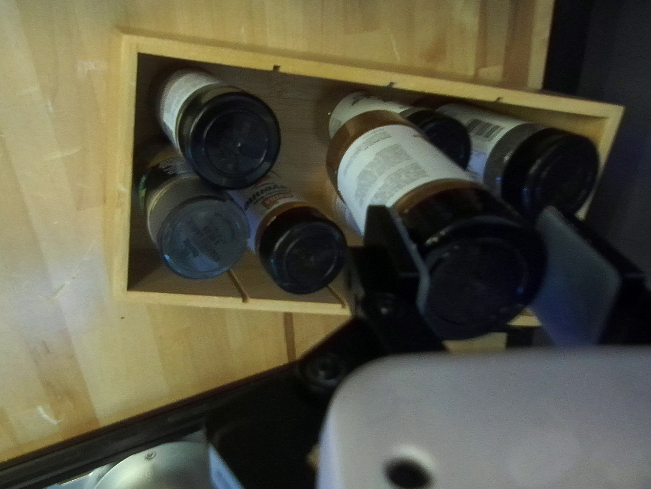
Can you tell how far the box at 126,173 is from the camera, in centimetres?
25.5 cm or so.
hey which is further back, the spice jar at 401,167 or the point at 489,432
Looks like the spice jar at 401,167.
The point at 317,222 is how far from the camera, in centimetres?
It's roughly 26.0 cm from the lens.
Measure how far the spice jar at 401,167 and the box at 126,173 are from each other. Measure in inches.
My estimate is 5.9 in.
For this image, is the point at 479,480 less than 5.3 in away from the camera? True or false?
true
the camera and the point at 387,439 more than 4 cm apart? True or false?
true
